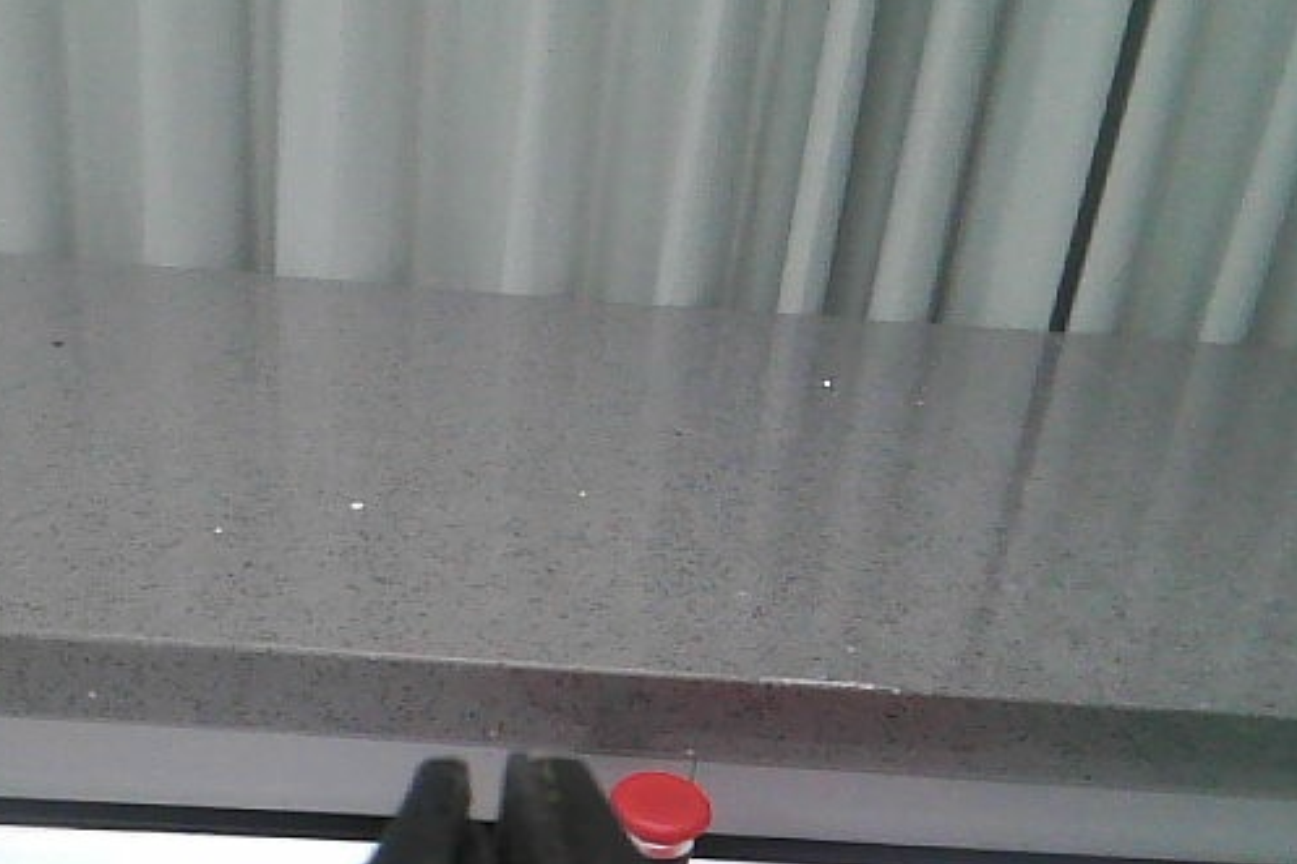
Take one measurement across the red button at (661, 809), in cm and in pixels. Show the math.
Actual span ≈ 3.6 cm
Edges: (629, 776), (693, 841)
Span in pixels = sqrt((693 - 629)^2 + (841 - 776)^2) = 91 px
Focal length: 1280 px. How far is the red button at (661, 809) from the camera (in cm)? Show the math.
Depth = focal length * actual span / span in pixels = 1280 * 3.6 / 91 = 50.6 cm
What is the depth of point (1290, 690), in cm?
55.3
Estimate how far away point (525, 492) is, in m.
0.70
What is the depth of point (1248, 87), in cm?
106.7
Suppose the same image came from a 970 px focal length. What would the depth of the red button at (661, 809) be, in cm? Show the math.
Depth = focal length * actual span / span in pixels = 970 * 3.6 / 91 = 38.4 cm
